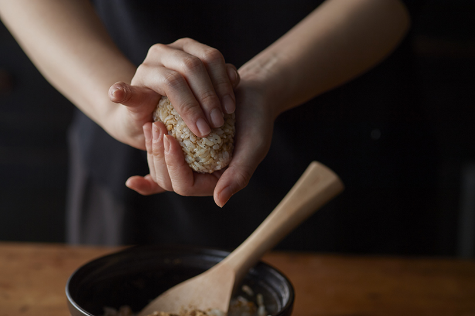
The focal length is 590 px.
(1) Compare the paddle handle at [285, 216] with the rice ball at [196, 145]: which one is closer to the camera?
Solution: The rice ball.
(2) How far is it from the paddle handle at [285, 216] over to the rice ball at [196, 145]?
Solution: 173 mm.
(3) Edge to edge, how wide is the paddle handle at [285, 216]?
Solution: 26 mm.
